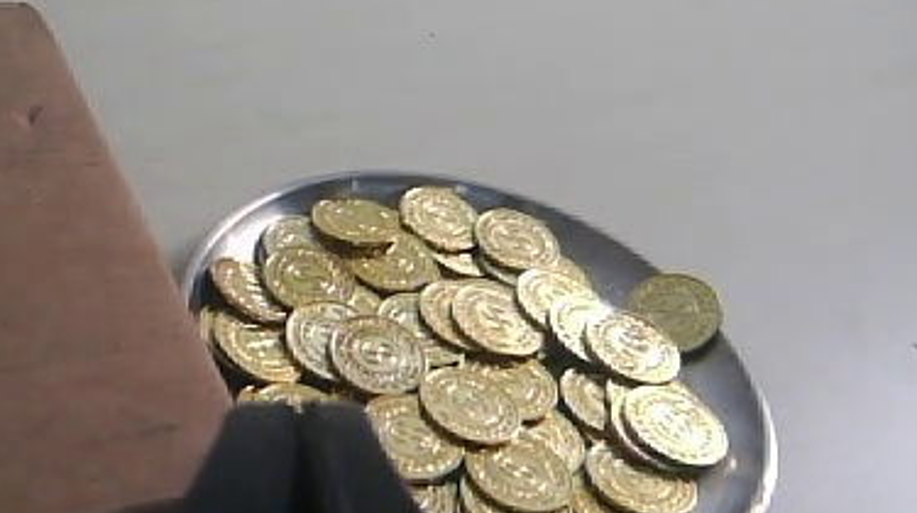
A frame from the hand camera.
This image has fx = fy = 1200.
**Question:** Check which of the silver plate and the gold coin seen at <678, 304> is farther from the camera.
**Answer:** The gold coin

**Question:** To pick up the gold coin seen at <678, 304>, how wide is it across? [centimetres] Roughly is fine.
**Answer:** 3 cm

